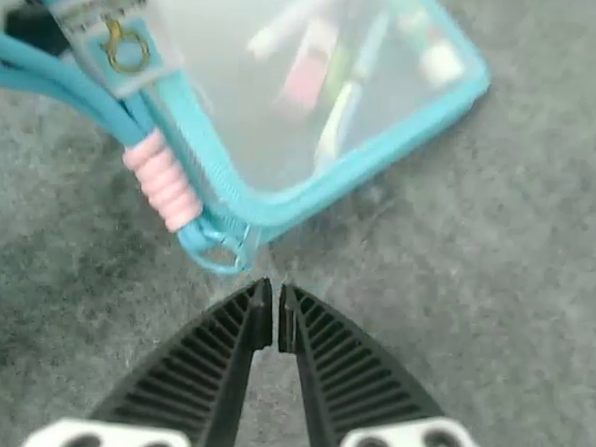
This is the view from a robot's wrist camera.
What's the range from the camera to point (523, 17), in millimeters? Depth: 286 mm.
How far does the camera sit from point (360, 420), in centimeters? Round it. Maybe 8 cm.
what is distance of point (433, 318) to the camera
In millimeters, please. I'd estimate 228 mm.
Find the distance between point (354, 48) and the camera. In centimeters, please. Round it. I'd estimate 26 cm.
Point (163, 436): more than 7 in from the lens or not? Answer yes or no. no
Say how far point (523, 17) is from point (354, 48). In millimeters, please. Roughly 122 mm.
